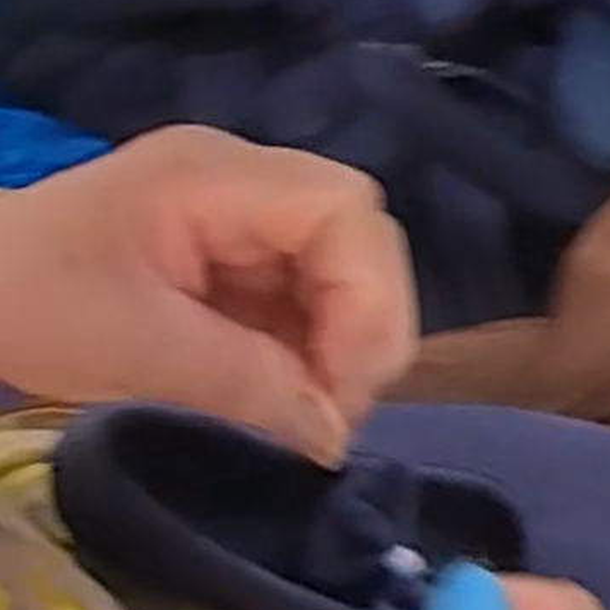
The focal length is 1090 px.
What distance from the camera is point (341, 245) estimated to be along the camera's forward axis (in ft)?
0.82

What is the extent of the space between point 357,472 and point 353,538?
2.3 centimetres

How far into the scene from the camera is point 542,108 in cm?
90.3

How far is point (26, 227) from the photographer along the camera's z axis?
27.4cm

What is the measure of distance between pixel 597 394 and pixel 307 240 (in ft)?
0.70

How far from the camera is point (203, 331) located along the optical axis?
0.869ft

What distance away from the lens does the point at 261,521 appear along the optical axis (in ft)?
1.32

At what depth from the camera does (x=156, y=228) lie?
0.851ft

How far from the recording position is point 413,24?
923 mm

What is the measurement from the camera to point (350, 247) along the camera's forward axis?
9.83 inches

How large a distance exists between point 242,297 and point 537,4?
0.72 meters

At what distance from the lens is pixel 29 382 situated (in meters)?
0.28

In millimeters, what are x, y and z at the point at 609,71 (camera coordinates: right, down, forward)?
(262, -202, 916)

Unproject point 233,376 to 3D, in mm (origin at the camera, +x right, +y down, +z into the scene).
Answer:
(-17, 17, 265)

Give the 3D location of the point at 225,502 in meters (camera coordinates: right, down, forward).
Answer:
(-0.028, 0.071, 0.400)
